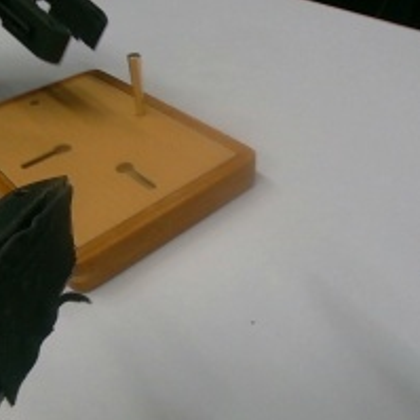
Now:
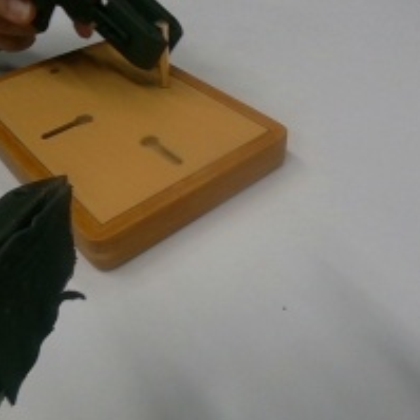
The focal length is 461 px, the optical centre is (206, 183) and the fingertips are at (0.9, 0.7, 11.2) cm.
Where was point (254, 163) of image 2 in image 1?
[225, 185]
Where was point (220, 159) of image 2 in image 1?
[191, 182]
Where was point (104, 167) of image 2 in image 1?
[81, 193]
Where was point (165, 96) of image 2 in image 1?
[139, 124]
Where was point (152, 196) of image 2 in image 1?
[127, 219]
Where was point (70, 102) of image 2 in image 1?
[48, 132]
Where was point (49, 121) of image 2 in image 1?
[28, 151]
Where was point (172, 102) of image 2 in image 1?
[145, 130]
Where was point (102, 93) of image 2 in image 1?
[79, 123]
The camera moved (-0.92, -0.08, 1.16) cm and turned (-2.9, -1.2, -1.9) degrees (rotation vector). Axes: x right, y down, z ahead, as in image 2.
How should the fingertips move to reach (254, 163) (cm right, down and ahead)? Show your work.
Same point in image 1: (225, 185)
Lens distortion: small
Corrected for the turn = (225, 185) rotated by (2.9, 1.2, 1.9) degrees = (235, 162)
Disparity in x = 235 - 254 = -19 px
Pixels from centre = 235 - 206 = 29 px
Depth = (focal length * move right - pixels from centre * move ahead) / disparity = (461 * (-0.92) - 29 * 1.16) / (-19) = (-424.12 - 33.64) / (-19) = -457.76 / (-19) = 24.1 cm
Right of the camera = (x - centre x) * depth / focal length = (254 - 206) * 24.1 / 461 = 2.5 cm
Down from the camera = (y - centre y) * depth / focal length = (163 - 183) * 24.1 / 461 = -1.0 cm
From the fingertips = (right, down, depth) - fingertips = (2.5, -1.0, 24.1) - (0.9, 0.7, 11.2) = (1.6, -1.7, 12.9) cm
Between the fingers? no
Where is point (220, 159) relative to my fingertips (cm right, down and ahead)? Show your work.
Same point in image 1: (191, 182)
Lens distortion: small
Corrected for the turn = (191, 182) rotated by (2.9, 1.2, 1.9) degrees = (201, 158)
Disparity in x = 201 - 220 = -19 px
Pixels from centre = 201 - 206 = -5 px
Depth = (focal length * move right - pixels from centre * move ahead) / disparity = (461 * (-0.92) - (-5) * 1.16) / (-19) = (-424.12 - (-5.8)) / (-19) = -418.32 / (-19) = 22.0 cm
Right of the camera = (x - centre x) * depth / focal length = (220 - 206) * 22.0 / 461 = 0.7 cm
Down from the camera = (y - centre y) * depth / focal length = (159 - 183) * 22.0 / 461 = -1.1 cm
From the fingertips = (right, down, depth) - fingertips = (0.7, -1.1, 22.0) - (0.9, 0.7, 11.2) = (-0.2, -1.8, 10.8) cm
Between the fingers? no
